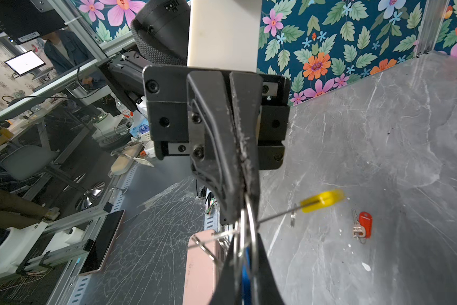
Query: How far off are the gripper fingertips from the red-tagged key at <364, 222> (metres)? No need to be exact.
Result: 0.36 m
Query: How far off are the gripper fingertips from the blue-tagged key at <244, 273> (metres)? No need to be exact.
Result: 0.03 m
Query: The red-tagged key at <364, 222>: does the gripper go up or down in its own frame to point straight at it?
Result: down
